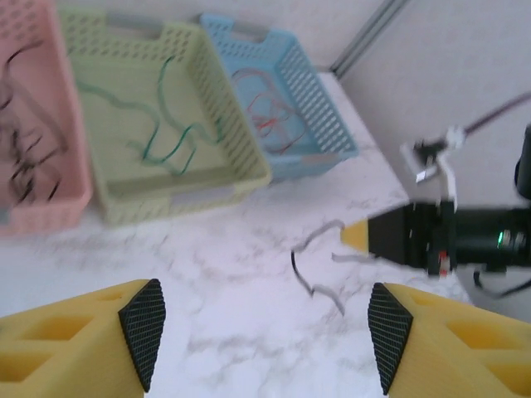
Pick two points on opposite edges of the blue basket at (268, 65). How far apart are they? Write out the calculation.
Physical span ≈ 30.2 cm
Edges: (251, 25), (320, 173)
Apparent span = √((320 − 251)² + (173 − 25)²) = 163 px
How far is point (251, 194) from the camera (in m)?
0.510
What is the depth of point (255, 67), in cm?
65.6
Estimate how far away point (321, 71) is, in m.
0.821
